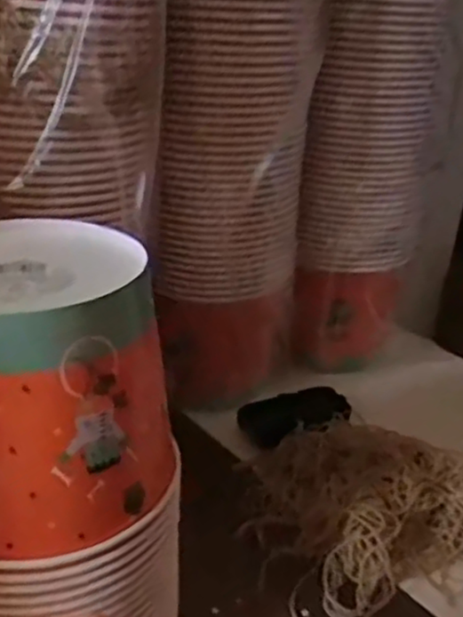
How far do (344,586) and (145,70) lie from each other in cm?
39.7

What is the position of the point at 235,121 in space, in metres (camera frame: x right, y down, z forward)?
(0.003, -0.151, 0.577)

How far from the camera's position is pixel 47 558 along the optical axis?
0.357 m

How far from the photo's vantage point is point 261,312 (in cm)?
66.3

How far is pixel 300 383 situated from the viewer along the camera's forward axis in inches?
31.79

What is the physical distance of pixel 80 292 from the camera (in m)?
0.356

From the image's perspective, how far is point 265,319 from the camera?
671 millimetres

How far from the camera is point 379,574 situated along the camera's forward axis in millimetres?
518

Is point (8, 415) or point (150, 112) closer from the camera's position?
point (8, 415)

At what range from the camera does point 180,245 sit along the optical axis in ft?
2.033

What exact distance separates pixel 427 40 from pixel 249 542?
43.8cm

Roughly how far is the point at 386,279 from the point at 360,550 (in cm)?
30.4

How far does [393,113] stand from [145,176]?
25.4cm

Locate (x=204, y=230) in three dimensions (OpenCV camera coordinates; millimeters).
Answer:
(-23, -67, 615)

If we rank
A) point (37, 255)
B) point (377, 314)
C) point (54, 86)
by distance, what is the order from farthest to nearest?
point (377, 314) → point (54, 86) → point (37, 255)

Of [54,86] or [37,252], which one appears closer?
[37,252]

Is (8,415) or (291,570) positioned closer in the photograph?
(8,415)

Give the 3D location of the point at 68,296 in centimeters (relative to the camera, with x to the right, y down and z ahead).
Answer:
(-8.2, -0.6, 35.4)

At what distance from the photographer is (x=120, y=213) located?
51.4cm

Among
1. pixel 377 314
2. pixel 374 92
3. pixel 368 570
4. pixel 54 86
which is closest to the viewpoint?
pixel 54 86

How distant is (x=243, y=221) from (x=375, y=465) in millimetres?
236

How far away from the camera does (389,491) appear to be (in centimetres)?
57.5

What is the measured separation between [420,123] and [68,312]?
0.426m
